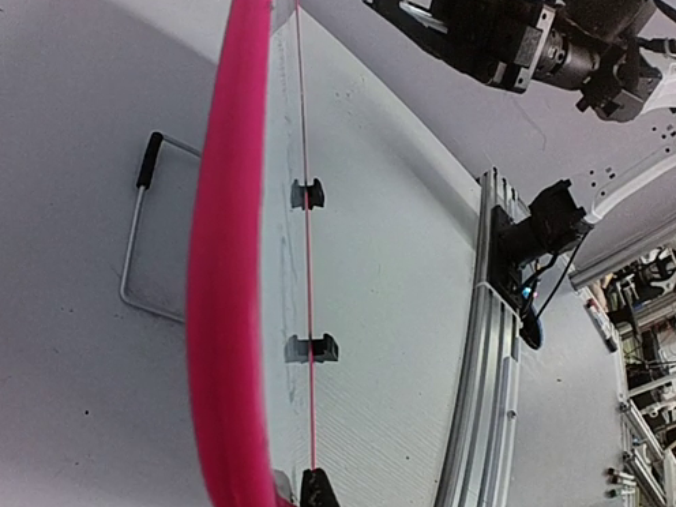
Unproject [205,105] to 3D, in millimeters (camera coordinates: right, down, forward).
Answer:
(-127, -144, 422)

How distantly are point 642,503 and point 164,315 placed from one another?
3.211 feet

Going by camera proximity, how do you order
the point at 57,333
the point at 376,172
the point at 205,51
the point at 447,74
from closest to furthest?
the point at 57,333 < the point at 205,51 < the point at 376,172 < the point at 447,74

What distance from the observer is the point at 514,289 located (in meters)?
0.644

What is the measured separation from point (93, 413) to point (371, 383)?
23.8cm

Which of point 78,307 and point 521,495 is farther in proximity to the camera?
point 521,495

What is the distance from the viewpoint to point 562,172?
793mm

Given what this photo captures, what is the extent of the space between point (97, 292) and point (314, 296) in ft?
0.612

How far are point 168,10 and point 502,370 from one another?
0.584m

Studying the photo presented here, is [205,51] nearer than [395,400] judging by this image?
No

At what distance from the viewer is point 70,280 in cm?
26.2

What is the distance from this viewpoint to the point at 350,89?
2.092ft

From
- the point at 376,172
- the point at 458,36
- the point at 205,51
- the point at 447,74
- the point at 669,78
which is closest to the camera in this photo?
the point at 458,36

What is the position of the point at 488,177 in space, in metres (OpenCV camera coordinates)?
(0.274, -0.135, 0.807)

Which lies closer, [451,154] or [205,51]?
[205,51]

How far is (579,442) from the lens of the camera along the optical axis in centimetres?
62.0

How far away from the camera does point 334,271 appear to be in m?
0.434

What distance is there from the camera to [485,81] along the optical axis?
274mm

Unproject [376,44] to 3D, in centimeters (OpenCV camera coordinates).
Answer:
(7.2, -35.6, 73.9)

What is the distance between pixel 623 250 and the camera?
0.834m

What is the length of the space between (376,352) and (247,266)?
38.4 cm

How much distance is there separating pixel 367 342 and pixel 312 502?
34.5 cm

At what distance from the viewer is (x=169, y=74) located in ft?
1.349
